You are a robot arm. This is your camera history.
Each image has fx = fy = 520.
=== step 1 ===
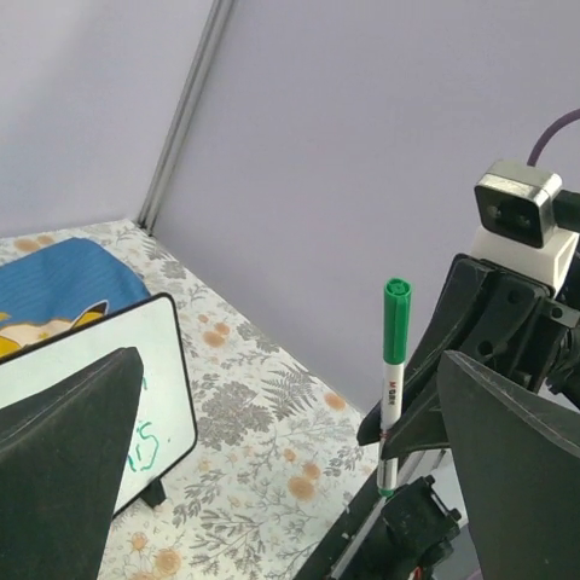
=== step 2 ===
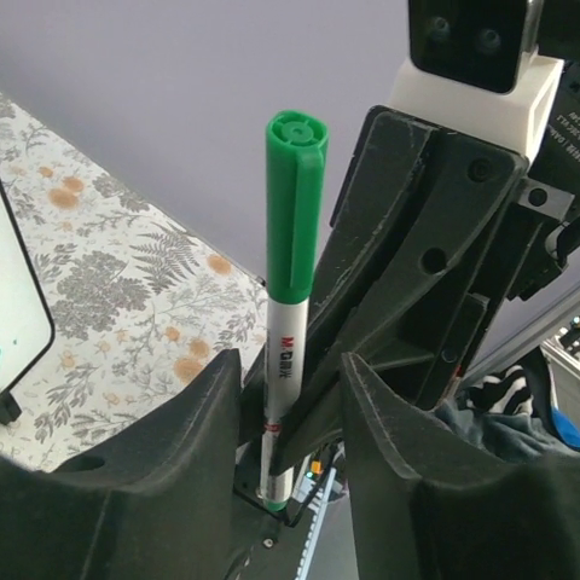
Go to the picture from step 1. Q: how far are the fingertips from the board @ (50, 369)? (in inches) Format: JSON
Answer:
{"value_in": 15.7}
